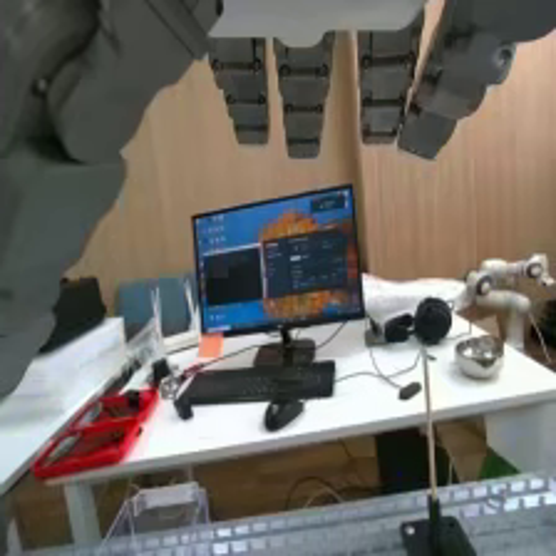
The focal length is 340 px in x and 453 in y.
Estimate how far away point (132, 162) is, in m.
2.785
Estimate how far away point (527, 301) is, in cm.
228.7
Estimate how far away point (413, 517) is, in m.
0.427
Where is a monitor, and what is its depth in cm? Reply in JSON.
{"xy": [286, 264], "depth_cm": 109.6}
